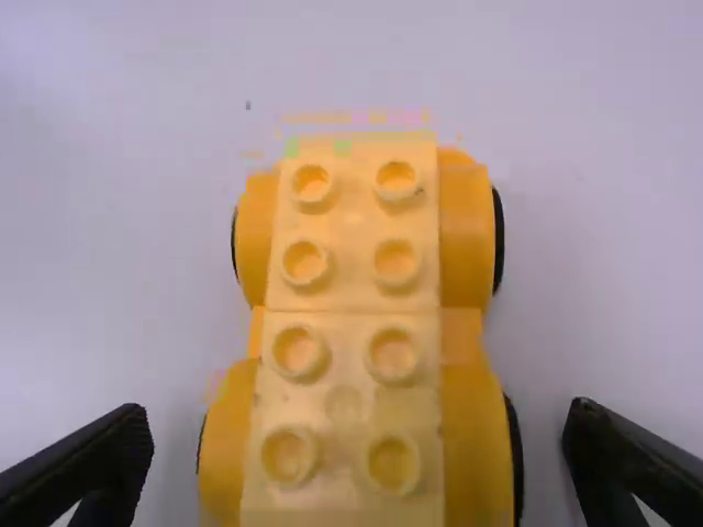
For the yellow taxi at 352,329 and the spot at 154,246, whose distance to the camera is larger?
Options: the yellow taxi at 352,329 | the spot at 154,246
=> the spot at 154,246
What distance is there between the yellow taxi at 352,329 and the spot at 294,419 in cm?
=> 1.7 cm
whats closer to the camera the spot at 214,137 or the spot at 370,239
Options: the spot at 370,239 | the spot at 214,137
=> the spot at 370,239
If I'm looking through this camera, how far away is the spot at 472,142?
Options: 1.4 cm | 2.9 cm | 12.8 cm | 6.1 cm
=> 12.8 cm
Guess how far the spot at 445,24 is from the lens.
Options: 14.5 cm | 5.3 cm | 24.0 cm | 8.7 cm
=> 14.5 cm
